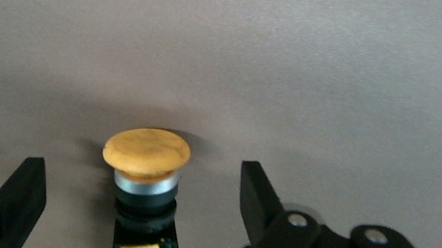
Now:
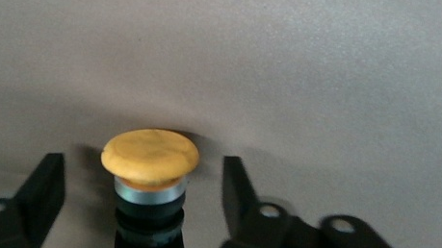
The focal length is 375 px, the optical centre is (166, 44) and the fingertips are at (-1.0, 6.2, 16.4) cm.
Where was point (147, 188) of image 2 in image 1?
[143, 180]
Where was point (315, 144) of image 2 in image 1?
[296, 142]
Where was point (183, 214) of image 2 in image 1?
[176, 204]
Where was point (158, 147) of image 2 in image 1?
[154, 144]
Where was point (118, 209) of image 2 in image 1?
[118, 199]
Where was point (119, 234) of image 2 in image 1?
[118, 221]
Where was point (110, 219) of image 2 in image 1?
[110, 208]
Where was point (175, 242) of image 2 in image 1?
[169, 229]
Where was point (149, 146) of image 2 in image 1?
[146, 143]
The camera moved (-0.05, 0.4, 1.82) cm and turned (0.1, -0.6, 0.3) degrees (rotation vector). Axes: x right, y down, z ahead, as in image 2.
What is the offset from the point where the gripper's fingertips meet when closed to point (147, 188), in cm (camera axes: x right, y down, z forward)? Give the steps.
Match in image 1: (143, 180)
Lens distortion: small
Without the rotation = (143, 180) rotated by (-0.1, 0.6, -0.3) degrees = (148, 181)
Parallax in y = 181 - 188 = -7 px, too small to triangulate
Depth by eye ≈ 13.8 cm
Right of the camera = (x - centre x) · depth / focal length = (147 - 166) · 13.8 / 375 = -0.7 cm
Down from the camera = (y - centre y) · depth / focal length = (188 - 44) · 13.8 / 375 = 5.3 cm
Offset = (right, down, depth) - fingertips = (-0.7, 5.3, 13.8) - (-1.0, 6.2, 16.4) = (0.3, -0.9, -2.6) cm
Between the fingers? maybe
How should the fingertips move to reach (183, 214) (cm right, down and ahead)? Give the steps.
Match in image 1: (176, 204)
Lens distortion: small
Without the rotation = (176, 204) rotated by (-0.1, 0.6, -0.3) degrees = (181, 205)
Parallax in y = 205 - 214 = -9 px, too small to triangulate
Depth by eye ≈ 15.0 cm
Right of the camera = (x - centre x) · depth / focal length = (183 - 166) · 15.0 / 375 = 0.7 cm
Down from the camera = (y - centre y) · depth / focal length = (214 - 44) · 15.0 / 375 = 6.8 cm
Offset = (right, down, depth) - fingertips = (0.7, 6.8, 15.0) - (-1.0, 6.2, 16.4) = (1.7, 0.6, -1.4) cm
Between the fingers? yes
